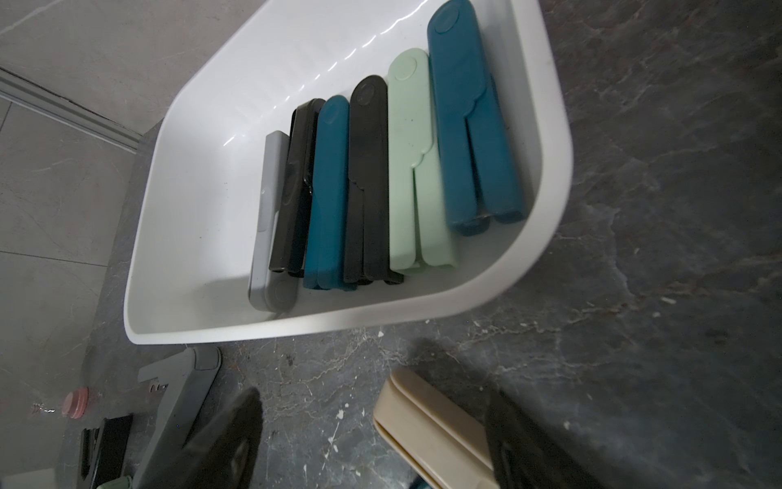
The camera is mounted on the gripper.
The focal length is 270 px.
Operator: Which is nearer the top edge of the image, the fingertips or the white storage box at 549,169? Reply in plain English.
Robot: The white storage box at 549,169 is closer to the top edge than the fingertips.
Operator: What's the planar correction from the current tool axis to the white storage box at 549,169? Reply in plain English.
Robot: Shift 2.1 in to the right and 2.7 in up.
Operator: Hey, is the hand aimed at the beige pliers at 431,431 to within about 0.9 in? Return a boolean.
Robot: false
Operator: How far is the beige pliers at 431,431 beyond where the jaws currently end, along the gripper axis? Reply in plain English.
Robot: Still 0.7 in.
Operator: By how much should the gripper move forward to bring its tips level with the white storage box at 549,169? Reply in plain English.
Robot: It's 0.9 in.
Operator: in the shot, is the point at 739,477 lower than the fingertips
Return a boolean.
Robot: True.
